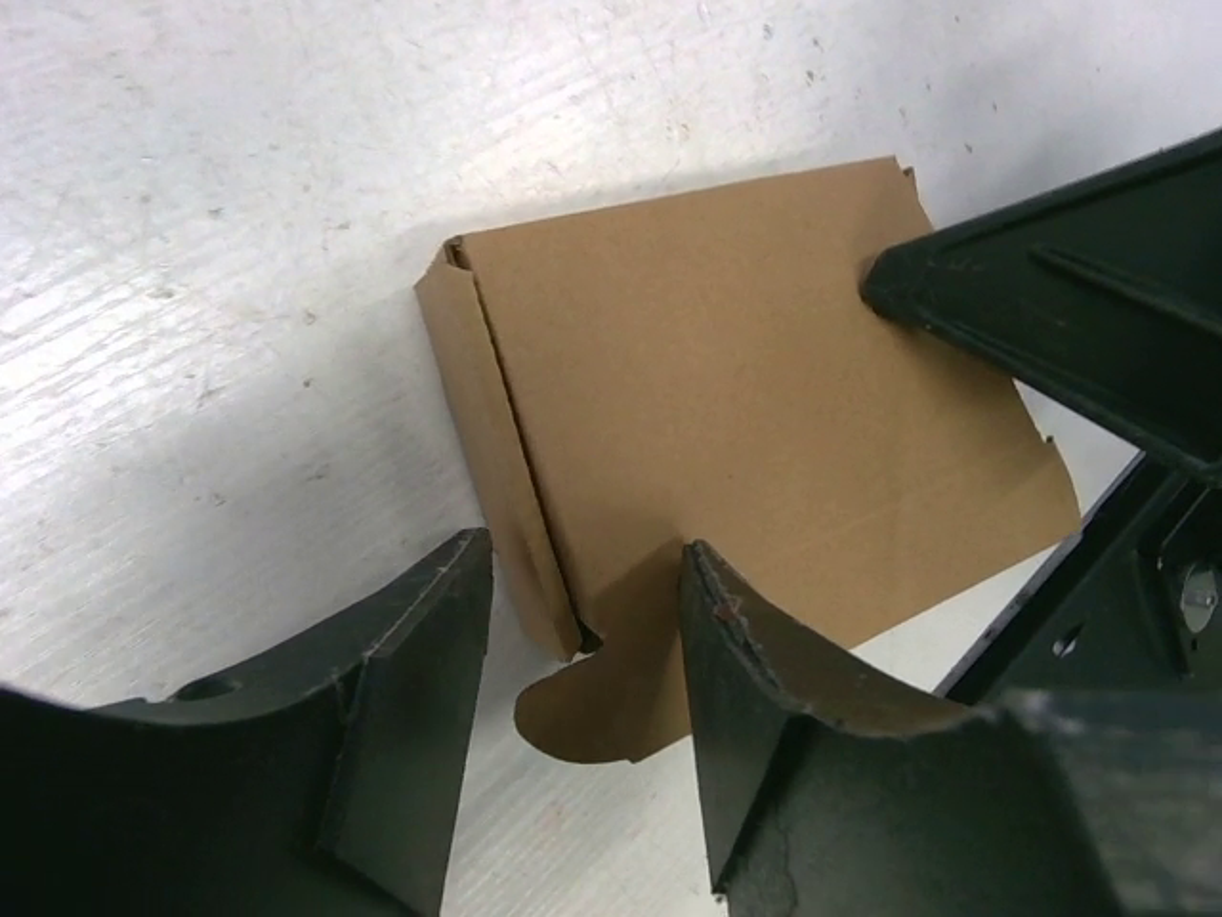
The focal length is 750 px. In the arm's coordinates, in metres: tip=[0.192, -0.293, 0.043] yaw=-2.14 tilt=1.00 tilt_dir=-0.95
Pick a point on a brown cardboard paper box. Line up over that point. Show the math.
Brown cardboard paper box: pixel (673, 373)
Where the gripper would land: (582, 553)
Gap right in the picture ≈ 0.018 m
Gap up in the picture ≈ 0.037 m
Picture right, in the arm's axes = (cos(yaw), sin(yaw)) = (cos(-2.14), sin(-2.14)) = (-0.539, -0.842)
Picture up, in the arm's axes = (-sin(yaw), cos(yaw)) = (0.842, -0.539)
Move = gap right * picture right + gap up * picture up = 0.018 * (-0.539, -0.842) + 0.037 * (0.842, -0.539) = (0.021, -0.035) m
Target = tip + move = (0.192, -0.293) + (0.021, -0.035) = (0.213, -0.328) m
Distance to move = sqrt(0.021^2 + (-0.035)^2) = 0.041 m
Already lined up (within 0.02 m)? 0.041 >= 0.02, so no
